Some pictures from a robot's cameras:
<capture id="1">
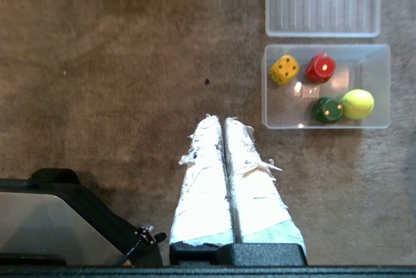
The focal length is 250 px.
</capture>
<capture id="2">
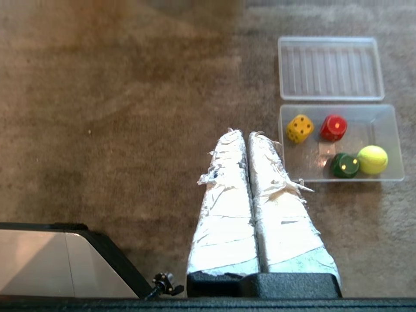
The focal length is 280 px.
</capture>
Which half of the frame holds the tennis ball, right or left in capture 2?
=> right
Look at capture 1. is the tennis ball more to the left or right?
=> right
